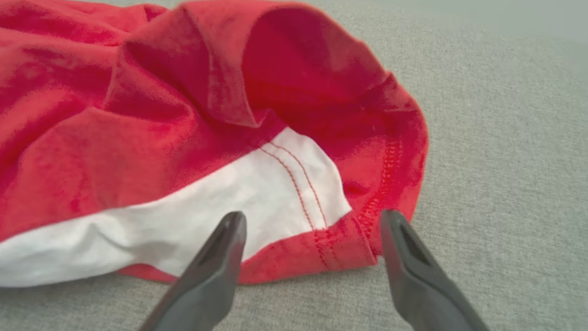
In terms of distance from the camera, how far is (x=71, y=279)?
13.6 centimetres

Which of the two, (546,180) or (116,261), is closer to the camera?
(116,261)

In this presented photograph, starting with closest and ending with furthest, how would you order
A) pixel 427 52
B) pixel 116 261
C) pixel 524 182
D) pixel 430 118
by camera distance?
1. pixel 116 261
2. pixel 524 182
3. pixel 430 118
4. pixel 427 52

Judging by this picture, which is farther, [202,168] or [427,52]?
[427,52]

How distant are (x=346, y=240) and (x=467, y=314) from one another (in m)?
0.058

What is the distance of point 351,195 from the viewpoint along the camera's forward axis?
5.43 inches

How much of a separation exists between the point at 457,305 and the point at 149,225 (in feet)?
0.325

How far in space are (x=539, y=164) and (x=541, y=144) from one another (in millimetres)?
20

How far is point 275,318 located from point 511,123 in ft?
0.632

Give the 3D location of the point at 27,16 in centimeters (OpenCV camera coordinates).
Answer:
(-14.3, -8.0, 18.8)

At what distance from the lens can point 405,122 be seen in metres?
0.135

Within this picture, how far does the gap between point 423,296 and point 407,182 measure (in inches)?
2.62

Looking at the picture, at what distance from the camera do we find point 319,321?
0.129 meters

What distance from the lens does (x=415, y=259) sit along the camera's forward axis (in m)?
0.084

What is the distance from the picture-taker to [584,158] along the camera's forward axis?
0.661 ft

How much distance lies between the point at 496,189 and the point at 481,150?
2.9 cm

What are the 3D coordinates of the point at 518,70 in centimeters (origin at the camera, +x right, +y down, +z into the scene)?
(17.7, -7.5, 27.0)

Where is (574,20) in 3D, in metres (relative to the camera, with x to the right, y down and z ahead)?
(0.488, -0.252, 0.590)

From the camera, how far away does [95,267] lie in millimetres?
122

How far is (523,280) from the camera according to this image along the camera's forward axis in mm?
144

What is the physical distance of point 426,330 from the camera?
0.071 meters

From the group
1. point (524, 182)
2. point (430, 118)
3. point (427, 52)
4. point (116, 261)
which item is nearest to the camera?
point (116, 261)
